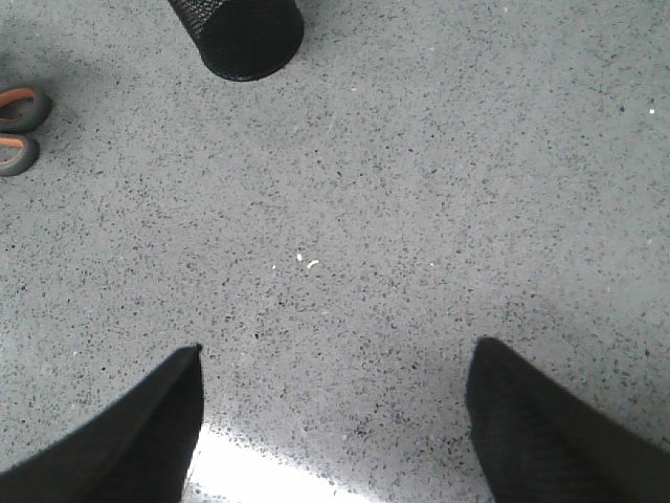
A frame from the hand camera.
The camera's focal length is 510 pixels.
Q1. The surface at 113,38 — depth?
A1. About 16.7 inches from the camera.

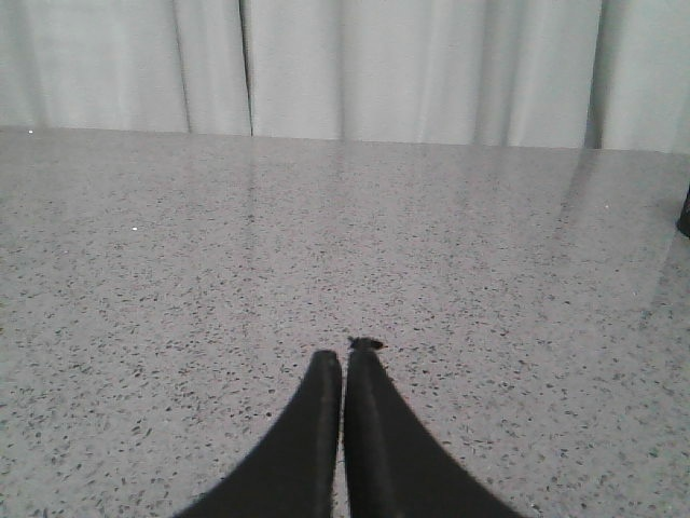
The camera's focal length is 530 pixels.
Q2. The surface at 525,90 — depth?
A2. About 24.2 inches from the camera.

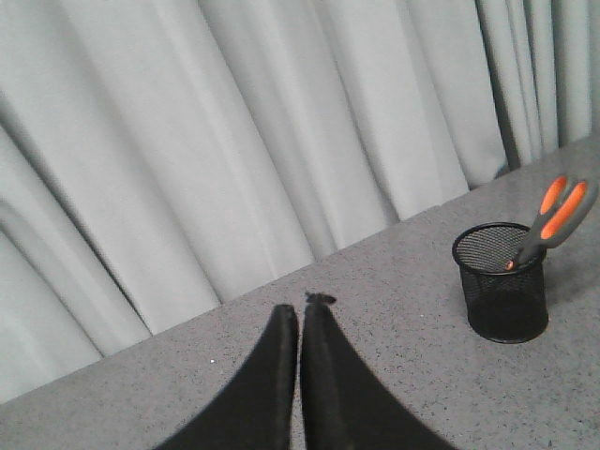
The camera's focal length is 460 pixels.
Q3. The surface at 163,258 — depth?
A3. About 24.8 inches from the camera.

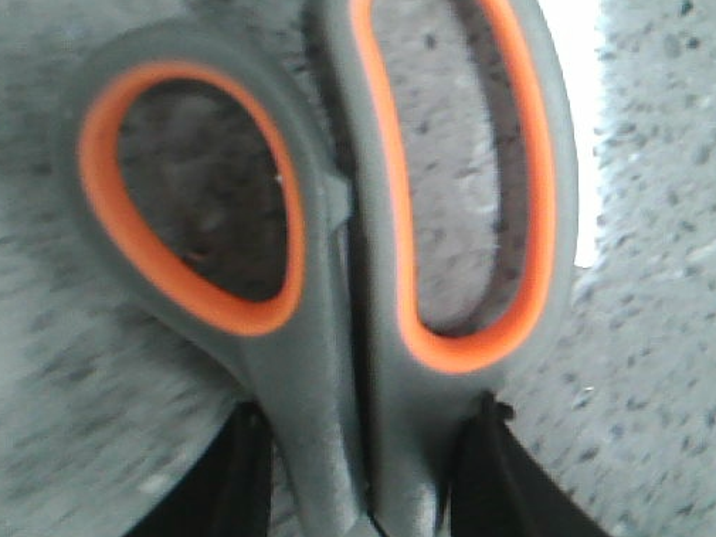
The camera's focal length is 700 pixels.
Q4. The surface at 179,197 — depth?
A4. About 4.8 inches from the camera.

